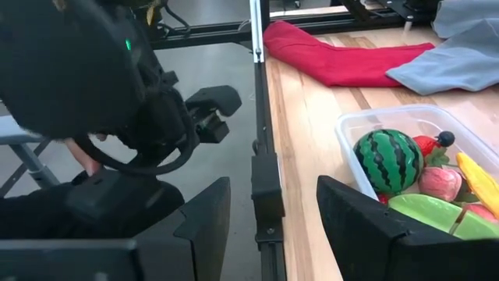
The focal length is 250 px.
(1) Where is the small pink fruit at (440, 180) left-right relative to the gripper fingers, and how far?
A: 14.9 cm to the right B: 14.9 cm to the left
Solution: A
(2) How far is the small pink fruit at (440, 180) from me, looking through this camera?
A: 59.4 cm B: 29.8 cm C: 21.1 cm D: 42.0 cm
Solution: C
(3) Is the separation between the dark green striped melon ball at (388, 155) and the tool tip below 9 cm?
A: Yes B: No
Solution: B
